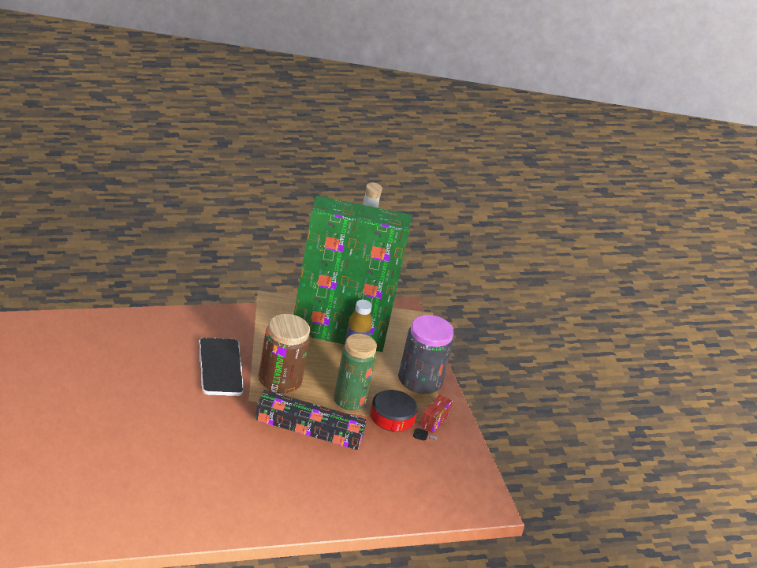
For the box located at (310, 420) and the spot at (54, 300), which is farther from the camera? the spot at (54, 300)
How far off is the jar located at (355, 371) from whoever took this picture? around 2.85 m
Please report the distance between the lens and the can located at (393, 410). around 2.88 m
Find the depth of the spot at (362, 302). around 2.97 m
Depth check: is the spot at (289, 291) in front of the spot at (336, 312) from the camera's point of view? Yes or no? no
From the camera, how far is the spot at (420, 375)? around 2.95 m
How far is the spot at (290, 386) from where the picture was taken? around 2.90 m
